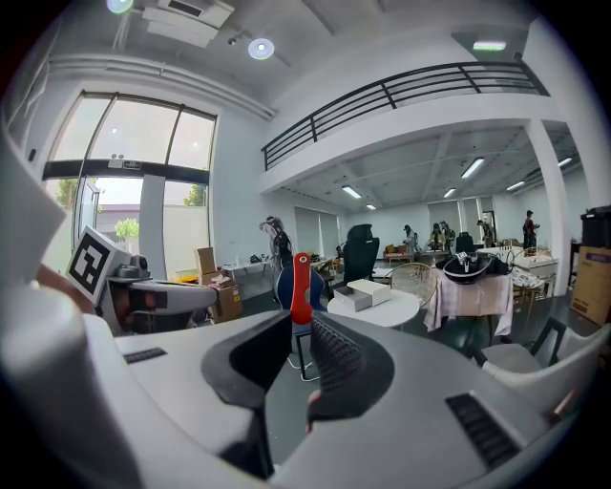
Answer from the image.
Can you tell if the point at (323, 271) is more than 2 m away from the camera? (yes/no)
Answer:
yes
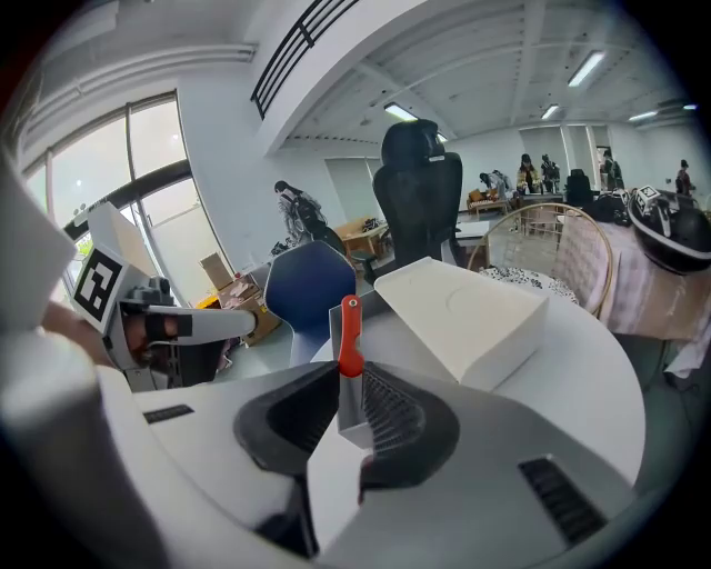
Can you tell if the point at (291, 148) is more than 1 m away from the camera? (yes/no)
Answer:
yes
